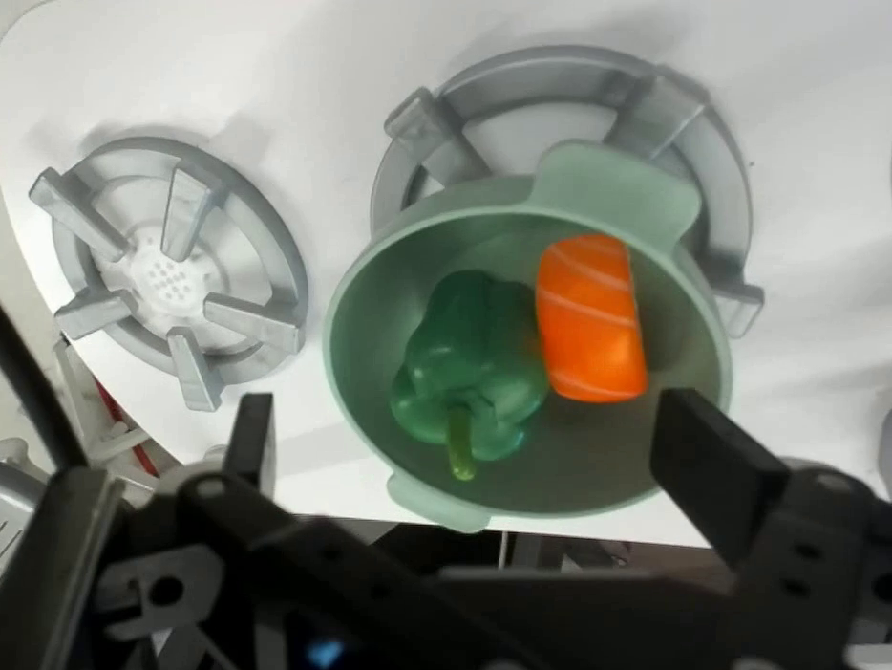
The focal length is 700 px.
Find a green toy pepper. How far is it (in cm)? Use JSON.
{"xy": [463, 367], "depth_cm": 20.6}
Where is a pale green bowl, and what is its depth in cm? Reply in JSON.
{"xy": [370, 321], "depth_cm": 24.2}
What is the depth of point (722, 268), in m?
0.24
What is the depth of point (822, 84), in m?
0.20
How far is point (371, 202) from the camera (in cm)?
28.1
